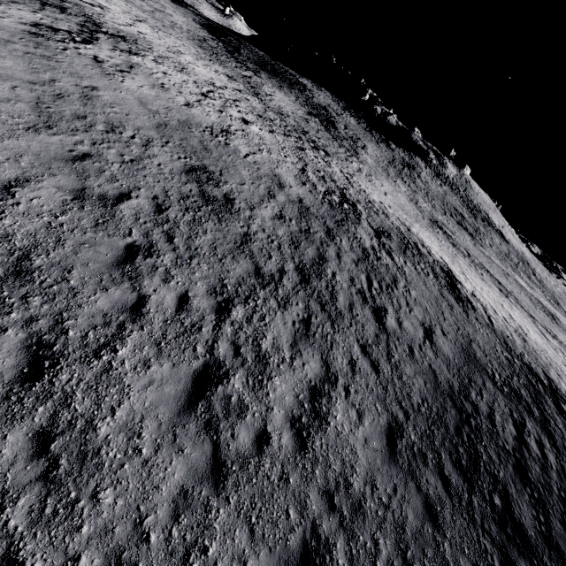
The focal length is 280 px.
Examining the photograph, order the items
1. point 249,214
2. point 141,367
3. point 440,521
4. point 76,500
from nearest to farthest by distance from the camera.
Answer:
point 76,500, point 141,367, point 440,521, point 249,214

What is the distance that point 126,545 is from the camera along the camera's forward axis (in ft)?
15.0

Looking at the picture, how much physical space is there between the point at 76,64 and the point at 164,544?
1730cm

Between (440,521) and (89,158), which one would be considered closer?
(440,521)

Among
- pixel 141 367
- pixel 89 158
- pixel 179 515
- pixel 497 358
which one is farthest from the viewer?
pixel 497 358

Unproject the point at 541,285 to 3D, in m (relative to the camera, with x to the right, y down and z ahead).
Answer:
(51.87, 0.44, 56.75)

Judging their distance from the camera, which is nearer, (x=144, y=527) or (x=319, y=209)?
(x=144, y=527)

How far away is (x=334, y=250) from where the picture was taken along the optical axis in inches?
550

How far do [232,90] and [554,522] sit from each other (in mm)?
33688

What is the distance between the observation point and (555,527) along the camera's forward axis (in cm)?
893

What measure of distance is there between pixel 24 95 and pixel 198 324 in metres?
9.84

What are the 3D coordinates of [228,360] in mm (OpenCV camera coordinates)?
(-1424, 2026, 7410)

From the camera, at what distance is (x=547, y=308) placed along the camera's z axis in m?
43.5

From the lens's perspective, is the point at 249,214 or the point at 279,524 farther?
the point at 249,214

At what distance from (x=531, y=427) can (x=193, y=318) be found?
14522mm

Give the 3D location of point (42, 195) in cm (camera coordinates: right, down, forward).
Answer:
(-644, -235, 757)

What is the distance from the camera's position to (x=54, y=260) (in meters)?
6.71

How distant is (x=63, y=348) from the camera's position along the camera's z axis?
5.74 m

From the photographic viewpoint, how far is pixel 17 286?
19.7ft

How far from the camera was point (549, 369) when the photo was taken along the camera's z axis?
58.7 feet

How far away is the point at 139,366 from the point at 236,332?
8.56 feet

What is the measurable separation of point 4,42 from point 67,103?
341 cm

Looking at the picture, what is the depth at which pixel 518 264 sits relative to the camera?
187 ft
